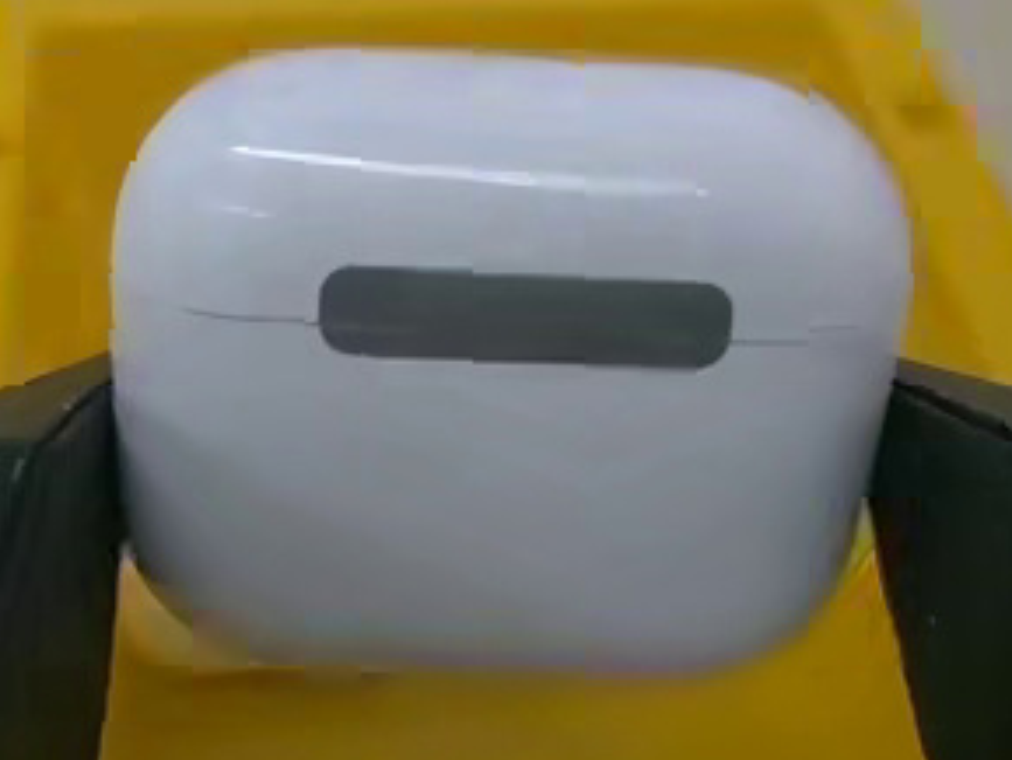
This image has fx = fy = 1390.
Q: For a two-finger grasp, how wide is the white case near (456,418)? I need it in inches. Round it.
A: 2 in
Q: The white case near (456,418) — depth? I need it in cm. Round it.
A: 9 cm
